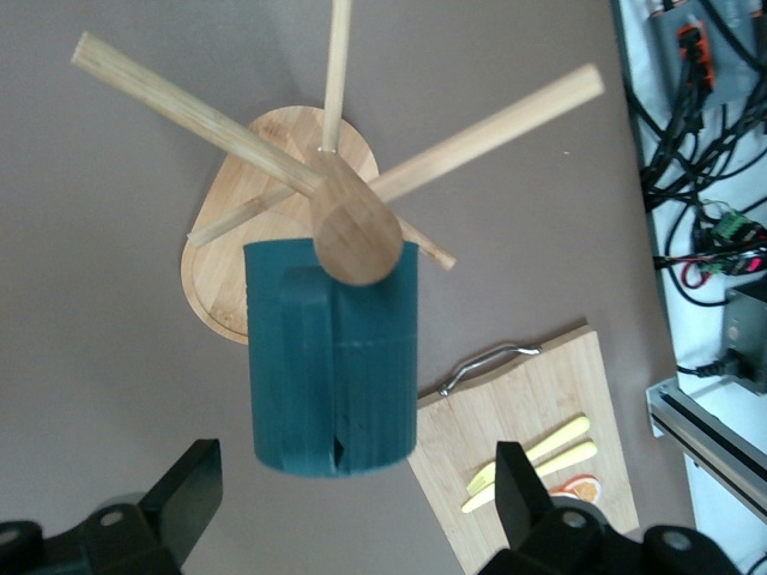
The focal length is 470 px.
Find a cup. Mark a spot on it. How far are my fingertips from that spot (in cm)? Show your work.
Where the fingertips would meet: at (358, 468), depth: about 16.4 cm
Cup: at (331, 344), depth: about 16.1 cm
Forward = object depth - fingertip depth = 16.1 - 16.4 = -0.3 cm
Right of the fingertips: about -0.9 cm
Down from the fingertips: about -4.4 cm
Straight-line distance = sqrt(forward^2 + right^2 + down^2) = sqrt((-0.3)^2 + (-0.9)^2 + (-4.4)^2) = 4.5 cm
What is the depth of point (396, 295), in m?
0.171
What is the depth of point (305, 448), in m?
0.171
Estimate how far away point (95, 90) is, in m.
0.346
